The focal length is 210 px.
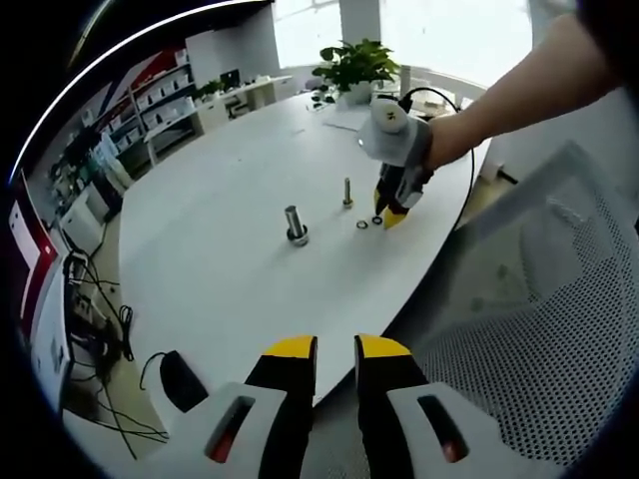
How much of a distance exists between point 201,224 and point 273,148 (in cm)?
34.0

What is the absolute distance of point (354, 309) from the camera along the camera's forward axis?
0.269 metres

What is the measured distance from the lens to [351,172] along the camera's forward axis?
469mm

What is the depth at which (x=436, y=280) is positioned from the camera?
0.958ft

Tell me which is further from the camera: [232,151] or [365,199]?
[232,151]

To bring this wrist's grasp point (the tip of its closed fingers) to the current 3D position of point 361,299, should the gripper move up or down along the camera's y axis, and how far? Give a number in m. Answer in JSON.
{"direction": "down", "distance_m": 0.027}

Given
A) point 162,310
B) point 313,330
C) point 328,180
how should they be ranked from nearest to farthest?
point 313,330, point 162,310, point 328,180

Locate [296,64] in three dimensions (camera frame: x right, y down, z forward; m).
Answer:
(-0.687, -3.379, 2.903)

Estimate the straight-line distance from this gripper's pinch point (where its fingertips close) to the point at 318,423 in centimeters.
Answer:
17.1

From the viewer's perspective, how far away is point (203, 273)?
1.057 feet

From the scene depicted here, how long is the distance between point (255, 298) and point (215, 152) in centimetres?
66.1

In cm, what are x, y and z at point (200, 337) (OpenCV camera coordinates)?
(-19.9, 14.4, 24.9)

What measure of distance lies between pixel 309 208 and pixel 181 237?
0.301 m

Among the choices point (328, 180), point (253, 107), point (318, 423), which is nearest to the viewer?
point (318, 423)

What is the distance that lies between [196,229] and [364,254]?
0.363 m

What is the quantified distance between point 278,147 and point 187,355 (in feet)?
1.970

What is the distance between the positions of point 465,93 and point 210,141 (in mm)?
2644

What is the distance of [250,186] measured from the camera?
1.549 feet

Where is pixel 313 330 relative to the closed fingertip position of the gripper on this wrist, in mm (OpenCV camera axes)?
(-22, 63, 131)

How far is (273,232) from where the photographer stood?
0.368 meters

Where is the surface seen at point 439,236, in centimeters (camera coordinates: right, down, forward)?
(18.7, -1.1, 33.3)

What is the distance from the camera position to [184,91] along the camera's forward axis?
3103 mm

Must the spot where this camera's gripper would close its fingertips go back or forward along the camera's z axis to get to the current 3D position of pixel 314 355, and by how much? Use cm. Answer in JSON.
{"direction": "back", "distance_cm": 3.6}

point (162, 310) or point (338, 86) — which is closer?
point (162, 310)

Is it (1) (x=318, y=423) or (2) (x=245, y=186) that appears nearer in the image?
(1) (x=318, y=423)

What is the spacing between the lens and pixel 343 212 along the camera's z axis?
385 millimetres

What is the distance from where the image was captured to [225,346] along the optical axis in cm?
24.2
